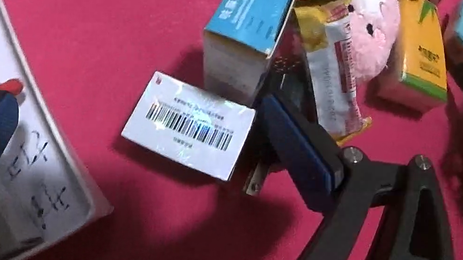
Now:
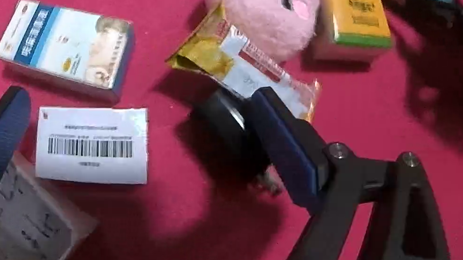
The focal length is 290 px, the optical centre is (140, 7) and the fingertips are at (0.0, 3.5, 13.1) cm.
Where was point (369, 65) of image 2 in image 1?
[422, 115]
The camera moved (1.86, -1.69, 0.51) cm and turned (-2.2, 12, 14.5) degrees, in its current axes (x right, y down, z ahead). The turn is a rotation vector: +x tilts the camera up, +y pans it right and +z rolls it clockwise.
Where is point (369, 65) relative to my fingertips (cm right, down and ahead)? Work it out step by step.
In image 1: (422, 115)
Lens distortion: too large to triangulate
Depth ~ 14.7 cm
Right of the camera ~ 15.5 cm
Down from the camera ~ 3.9 cm
From the fingertips = (right, down, depth) - fingertips = (15.5, 3.9, 14.7) - (0.0, 3.5, 13.1) = (15.5, 0.4, 1.6) cm
Would closing now pinch that exact spot? no
